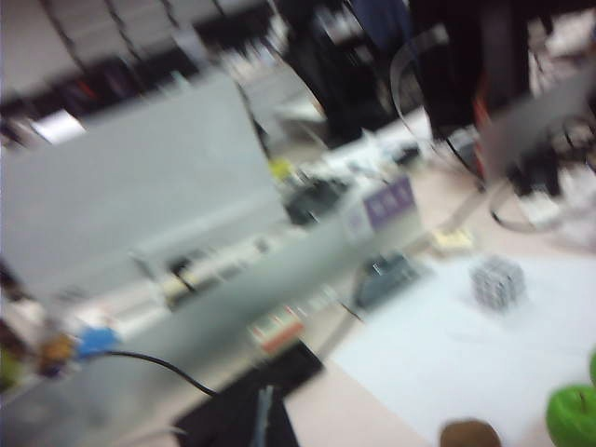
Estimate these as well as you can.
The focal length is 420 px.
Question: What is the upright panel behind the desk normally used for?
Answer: It's normally used as a partition to separate one desk or work area from another.

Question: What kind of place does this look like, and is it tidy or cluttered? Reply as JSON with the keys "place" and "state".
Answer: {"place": "office or lab workspace", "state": "cluttered"}

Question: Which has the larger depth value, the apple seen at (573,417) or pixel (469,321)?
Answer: pixel (469,321)

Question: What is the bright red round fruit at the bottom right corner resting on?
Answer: The round fruit-like thing at the bottom right is green, not red, and it's on a white surface.

